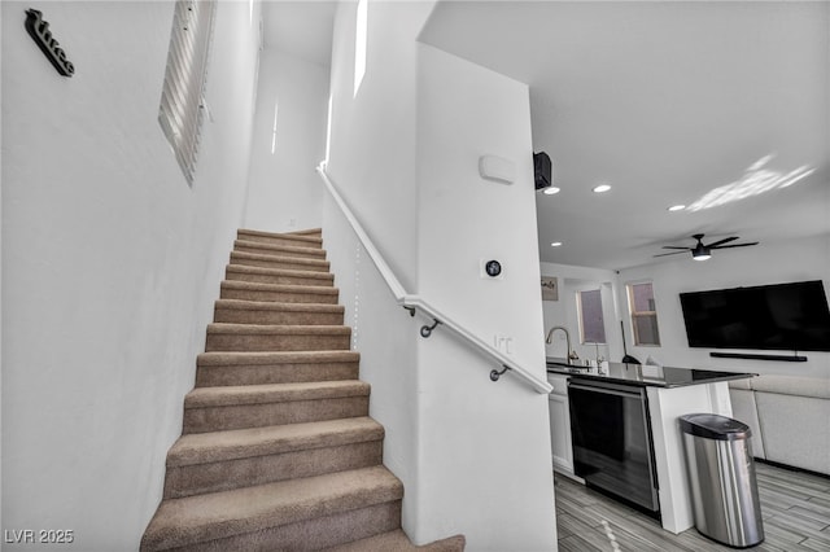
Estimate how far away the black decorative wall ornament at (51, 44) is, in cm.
59.0
